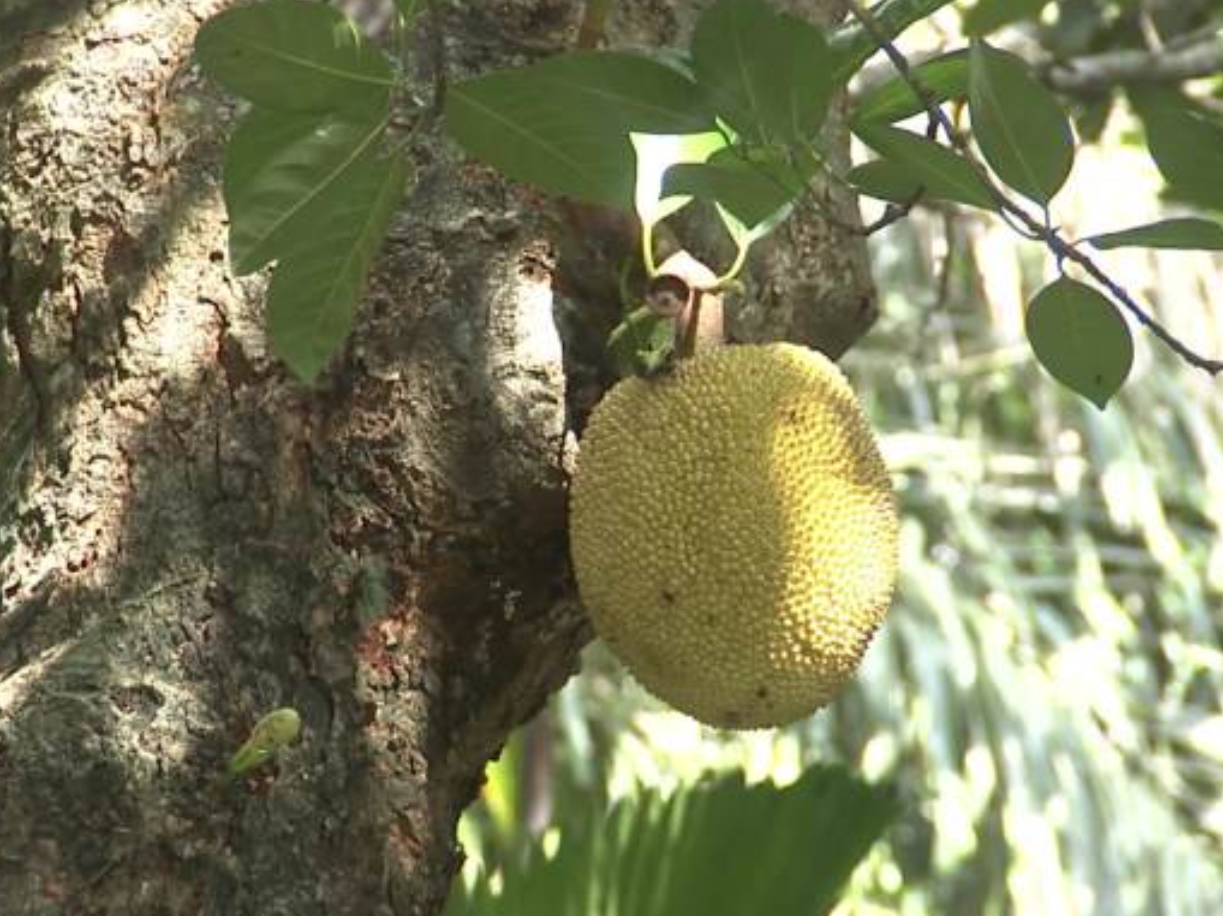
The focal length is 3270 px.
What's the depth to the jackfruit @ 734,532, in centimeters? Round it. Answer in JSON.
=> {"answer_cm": 213}
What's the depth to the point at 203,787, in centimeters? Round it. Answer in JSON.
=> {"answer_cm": 200}
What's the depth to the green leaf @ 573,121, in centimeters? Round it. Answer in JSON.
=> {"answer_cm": 192}
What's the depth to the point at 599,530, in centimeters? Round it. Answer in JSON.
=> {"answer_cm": 212}
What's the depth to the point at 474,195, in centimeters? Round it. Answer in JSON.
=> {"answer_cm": 221}
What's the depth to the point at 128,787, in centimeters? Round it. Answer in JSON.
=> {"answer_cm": 198}
